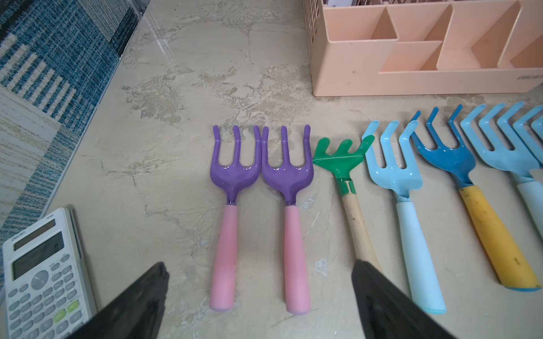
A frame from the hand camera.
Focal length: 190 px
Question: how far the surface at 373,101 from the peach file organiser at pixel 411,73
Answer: ~5.6 centimeters

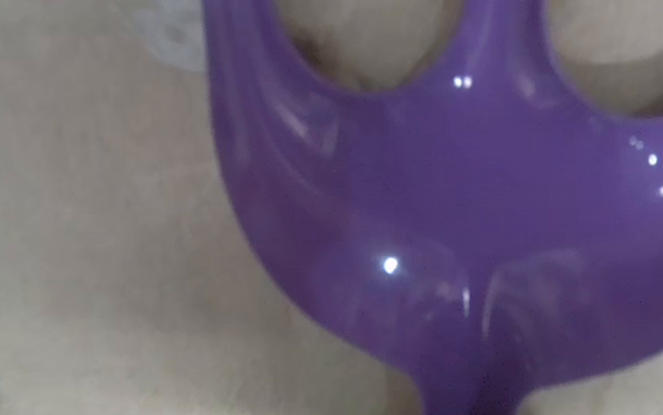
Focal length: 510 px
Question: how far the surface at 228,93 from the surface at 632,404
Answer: ~7.5 centimeters

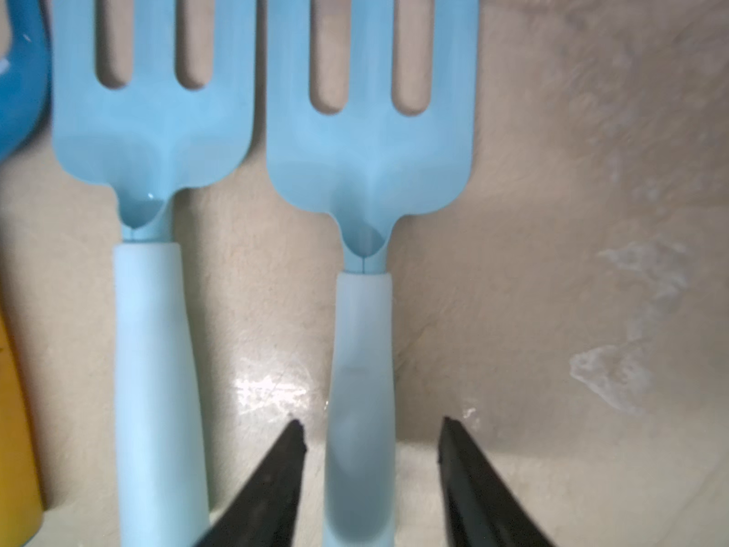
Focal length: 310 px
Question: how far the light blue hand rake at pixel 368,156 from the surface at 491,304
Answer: ~6.4 centimeters

